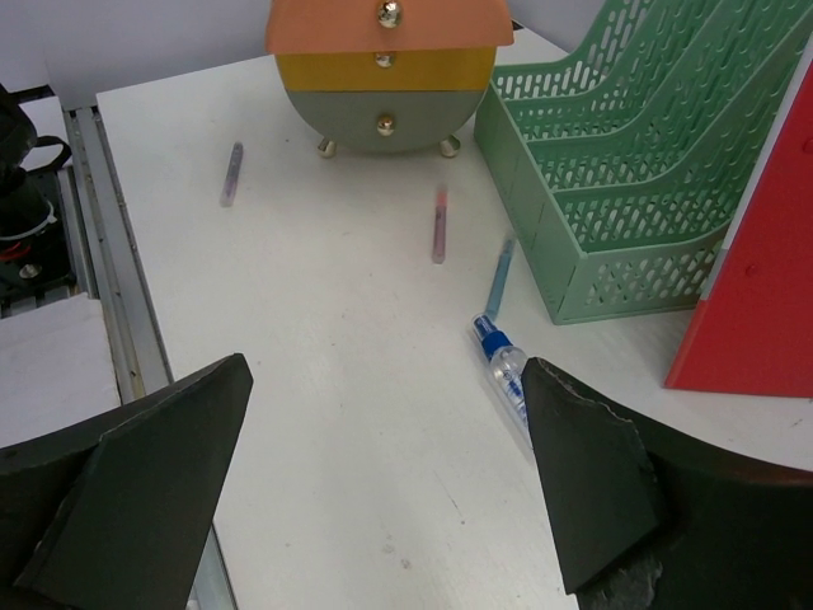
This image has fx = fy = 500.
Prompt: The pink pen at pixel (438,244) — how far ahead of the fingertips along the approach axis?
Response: 29.8 cm

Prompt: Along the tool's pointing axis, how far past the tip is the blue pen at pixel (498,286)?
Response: 24.0 cm

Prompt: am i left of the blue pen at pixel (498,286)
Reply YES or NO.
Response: YES

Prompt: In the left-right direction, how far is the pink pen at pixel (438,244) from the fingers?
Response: 3.7 cm to the right

